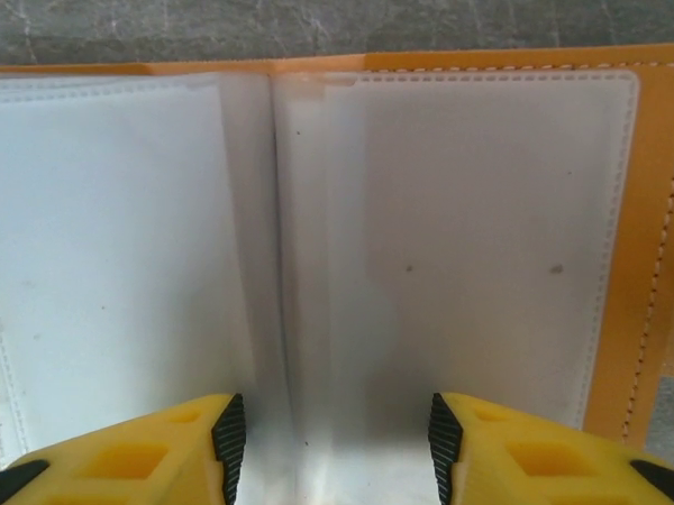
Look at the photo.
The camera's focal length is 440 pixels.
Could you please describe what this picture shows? An open tan holder with translucent plastic sleeves lies on a grey surface, with two yellow gripper fingers with black ridged tips at the bottom of the view.
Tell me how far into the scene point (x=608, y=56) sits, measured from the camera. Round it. about 0.07m
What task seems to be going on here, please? Possibly handling an open sleeved holder
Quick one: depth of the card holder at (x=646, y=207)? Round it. about 0.08m
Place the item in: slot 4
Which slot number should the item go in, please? The item should go in slot 4.
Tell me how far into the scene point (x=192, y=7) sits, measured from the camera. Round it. about 0.09m
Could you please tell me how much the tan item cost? I'm sorry, but I can't tell its price from the photo.
